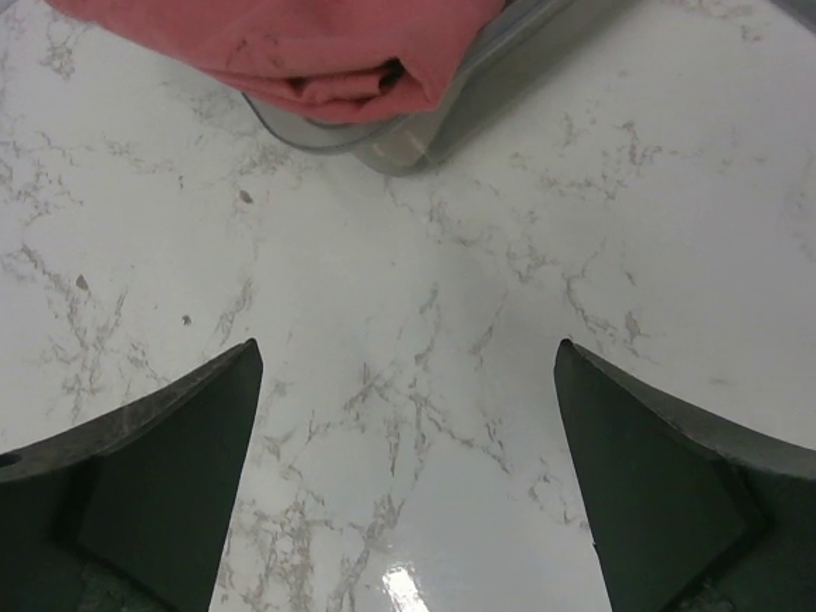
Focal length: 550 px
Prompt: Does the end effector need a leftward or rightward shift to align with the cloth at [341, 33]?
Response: left

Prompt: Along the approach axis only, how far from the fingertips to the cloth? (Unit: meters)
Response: 0.123

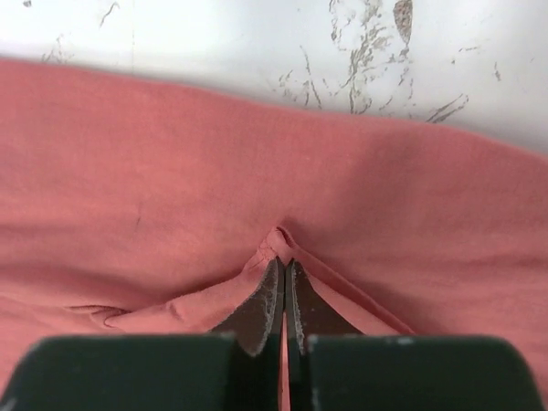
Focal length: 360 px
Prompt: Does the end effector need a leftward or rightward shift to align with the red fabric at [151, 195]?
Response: left

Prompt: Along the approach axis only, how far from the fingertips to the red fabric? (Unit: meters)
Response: 0.035

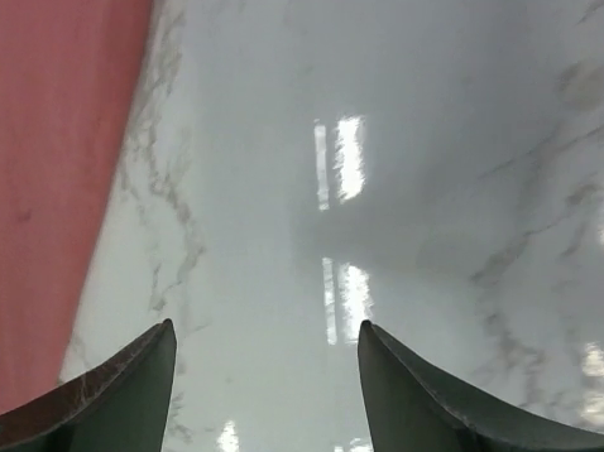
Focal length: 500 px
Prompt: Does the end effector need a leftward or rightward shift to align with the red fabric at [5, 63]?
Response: left

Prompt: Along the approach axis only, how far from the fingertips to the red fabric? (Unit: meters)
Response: 0.138

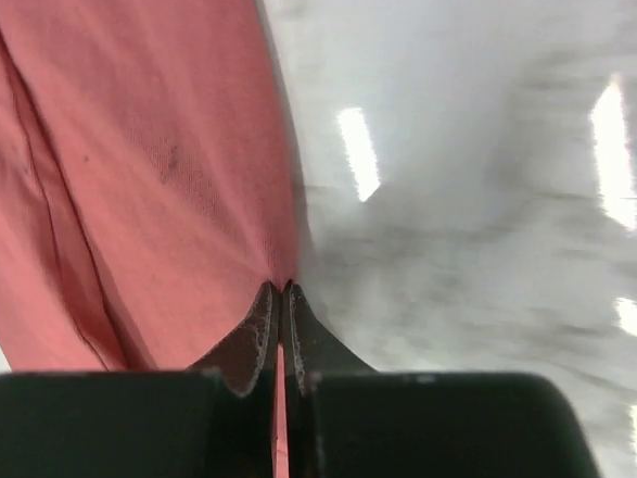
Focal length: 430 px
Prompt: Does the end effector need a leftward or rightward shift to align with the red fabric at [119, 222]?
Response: left

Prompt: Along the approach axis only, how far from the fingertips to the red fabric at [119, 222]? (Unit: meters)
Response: 0.035

